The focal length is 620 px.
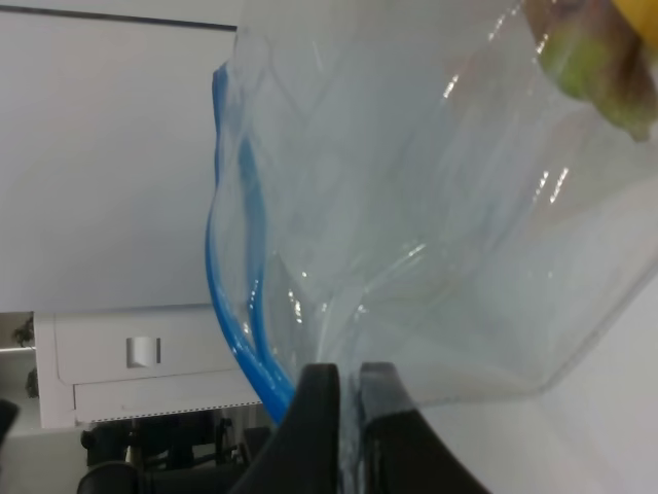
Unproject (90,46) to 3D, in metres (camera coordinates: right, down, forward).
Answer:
(-0.210, -0.176, 0.554)

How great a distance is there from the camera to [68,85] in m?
0.57

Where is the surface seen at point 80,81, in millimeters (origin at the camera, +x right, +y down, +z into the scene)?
(-226, -150, 569)

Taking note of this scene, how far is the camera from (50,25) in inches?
21.22

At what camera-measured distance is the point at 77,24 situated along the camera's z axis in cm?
54.3

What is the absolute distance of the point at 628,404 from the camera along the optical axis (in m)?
0.21

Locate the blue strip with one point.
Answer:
[257,323]

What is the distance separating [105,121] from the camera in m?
0.60

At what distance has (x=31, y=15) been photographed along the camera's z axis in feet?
1.75

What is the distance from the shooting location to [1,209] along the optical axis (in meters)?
0.64

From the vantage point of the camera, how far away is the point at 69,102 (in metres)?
0.58
